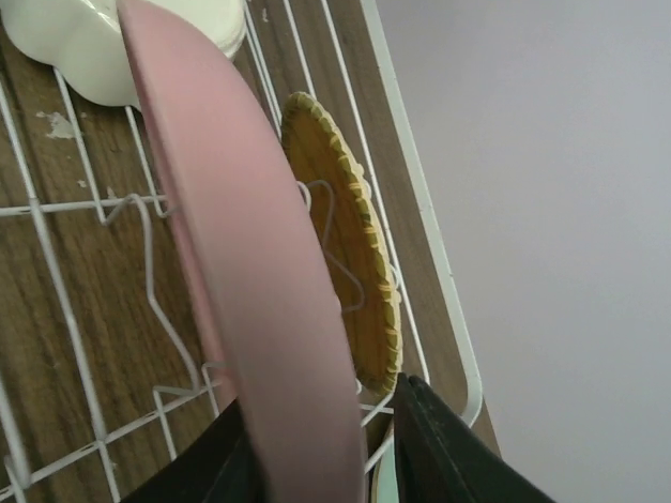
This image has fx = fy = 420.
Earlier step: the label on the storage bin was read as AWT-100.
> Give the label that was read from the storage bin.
AWT-100
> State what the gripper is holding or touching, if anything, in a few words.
Apparently the pink plate
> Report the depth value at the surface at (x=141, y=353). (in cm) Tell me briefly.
About 22.9 centimetres from the camera.
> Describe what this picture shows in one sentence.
A pink plate stands upright in a white wire rack, with a brown round item with a pale stitched-looking rim behind it, a white dish nearby and dark gripper fingers at the bottom.
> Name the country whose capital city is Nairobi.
Kenya
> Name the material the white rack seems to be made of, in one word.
Metal
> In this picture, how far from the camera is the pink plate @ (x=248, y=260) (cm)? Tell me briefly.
Estimated at 7.4 centimetres.
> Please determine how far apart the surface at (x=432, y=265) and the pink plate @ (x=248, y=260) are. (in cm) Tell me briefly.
Roughly 50.4 centimetres in a straight line.
